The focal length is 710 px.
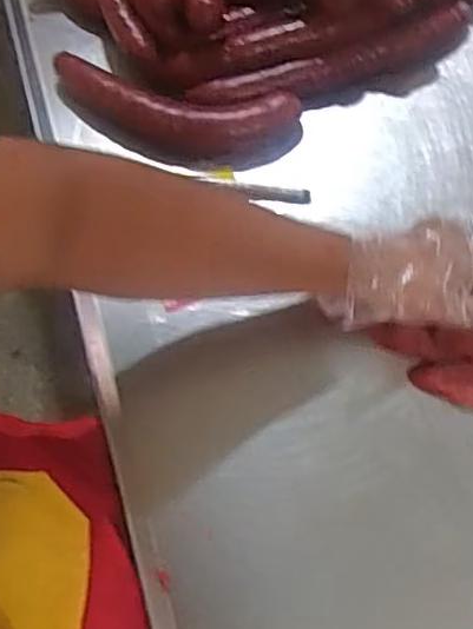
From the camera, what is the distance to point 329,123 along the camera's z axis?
2.412ft

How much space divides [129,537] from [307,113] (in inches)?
17.39

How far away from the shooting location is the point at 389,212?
0.689 m

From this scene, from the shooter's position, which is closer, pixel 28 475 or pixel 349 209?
pixel 28 475

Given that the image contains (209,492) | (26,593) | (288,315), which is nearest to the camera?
(26,593)

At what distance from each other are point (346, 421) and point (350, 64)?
0.372 meters

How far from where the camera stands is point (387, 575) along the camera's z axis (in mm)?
584

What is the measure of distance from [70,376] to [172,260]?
3.369 feet

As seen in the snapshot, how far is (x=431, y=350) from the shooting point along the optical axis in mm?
635

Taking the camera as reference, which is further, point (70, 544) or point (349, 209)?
point (349, 209)

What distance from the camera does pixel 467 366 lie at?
614 mm

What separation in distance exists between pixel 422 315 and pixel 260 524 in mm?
220

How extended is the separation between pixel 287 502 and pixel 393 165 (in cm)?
34.9

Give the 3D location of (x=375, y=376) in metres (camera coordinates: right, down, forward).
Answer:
(0.125, 0.055, 0.635)

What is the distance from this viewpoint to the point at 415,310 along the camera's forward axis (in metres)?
0.593

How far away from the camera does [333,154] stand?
0.721 metres

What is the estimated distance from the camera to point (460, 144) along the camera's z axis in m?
0.725

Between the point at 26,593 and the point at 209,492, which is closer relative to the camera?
the point at 26,593

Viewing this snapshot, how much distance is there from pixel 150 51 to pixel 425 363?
423mm

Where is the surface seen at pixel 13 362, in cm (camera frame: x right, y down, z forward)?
(-44.7, 9.3, 149.5)

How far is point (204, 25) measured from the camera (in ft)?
2.343

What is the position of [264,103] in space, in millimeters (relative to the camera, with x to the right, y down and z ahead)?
(29, -214, 703)

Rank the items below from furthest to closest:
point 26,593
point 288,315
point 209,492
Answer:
point 288,315 → point 209,492 → point 26,593
